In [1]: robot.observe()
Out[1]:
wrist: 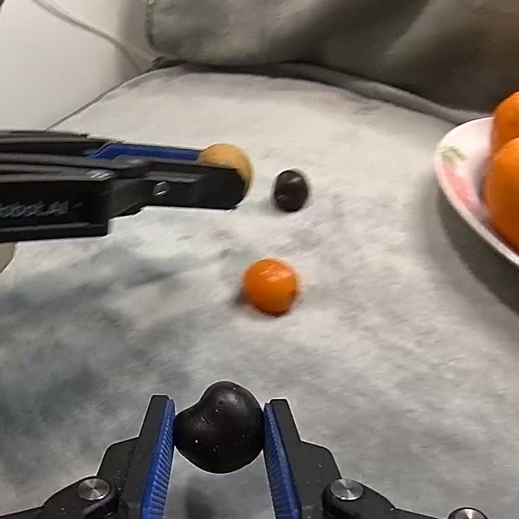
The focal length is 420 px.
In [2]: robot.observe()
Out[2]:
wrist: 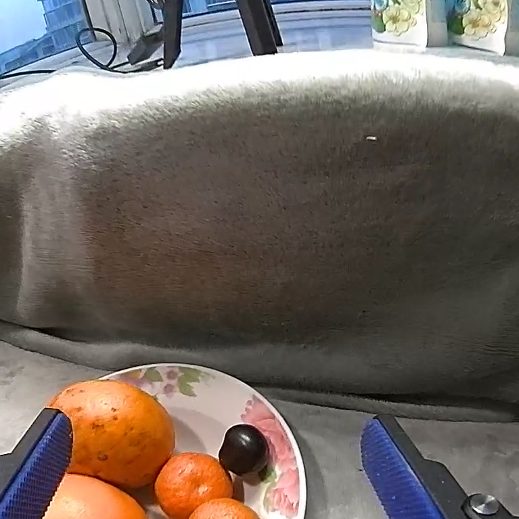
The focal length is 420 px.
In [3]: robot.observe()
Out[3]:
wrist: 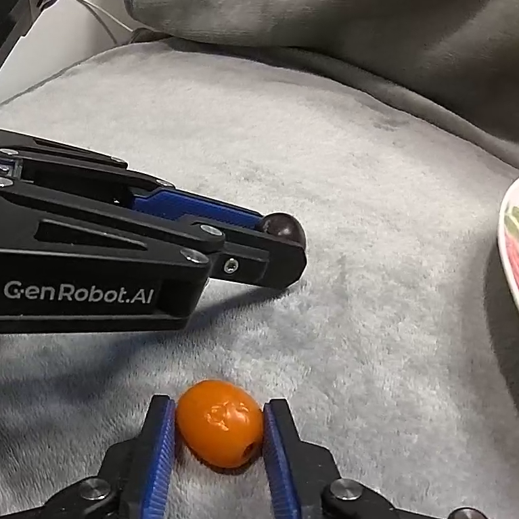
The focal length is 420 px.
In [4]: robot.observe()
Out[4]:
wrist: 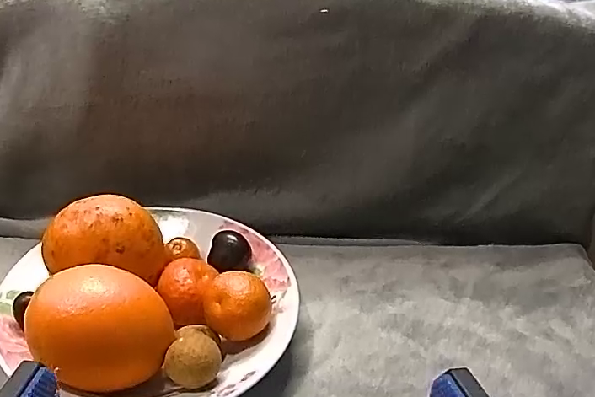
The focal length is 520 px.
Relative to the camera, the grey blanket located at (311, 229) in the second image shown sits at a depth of 188mm.
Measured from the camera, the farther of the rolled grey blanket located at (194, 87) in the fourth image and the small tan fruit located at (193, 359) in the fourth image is the rolled grey blanket.
